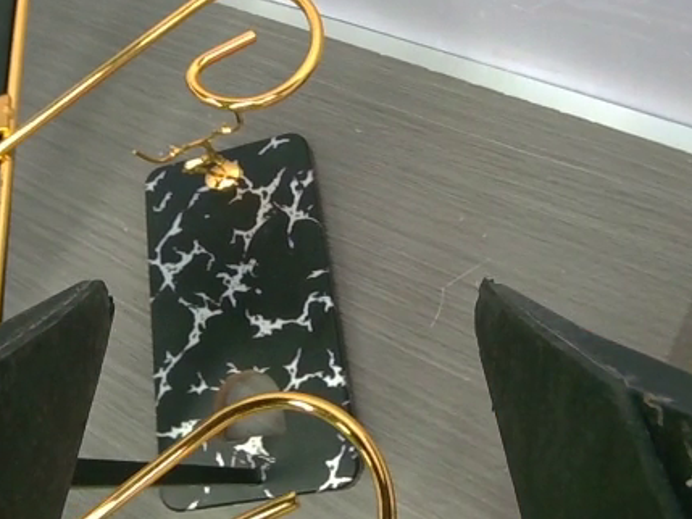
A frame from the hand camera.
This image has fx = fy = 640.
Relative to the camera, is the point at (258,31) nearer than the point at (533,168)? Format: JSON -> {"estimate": false}
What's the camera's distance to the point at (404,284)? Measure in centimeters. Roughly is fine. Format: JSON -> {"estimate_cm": 46}
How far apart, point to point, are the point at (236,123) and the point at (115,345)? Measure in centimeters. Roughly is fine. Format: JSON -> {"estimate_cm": 21}
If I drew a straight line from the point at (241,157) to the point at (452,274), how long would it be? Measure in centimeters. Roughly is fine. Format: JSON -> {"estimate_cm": 19}
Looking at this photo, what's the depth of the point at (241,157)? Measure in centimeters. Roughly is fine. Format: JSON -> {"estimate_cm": 50}
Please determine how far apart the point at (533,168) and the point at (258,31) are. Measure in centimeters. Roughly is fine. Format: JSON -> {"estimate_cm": 27}
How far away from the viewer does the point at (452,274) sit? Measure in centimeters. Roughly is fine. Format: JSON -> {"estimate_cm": 46}
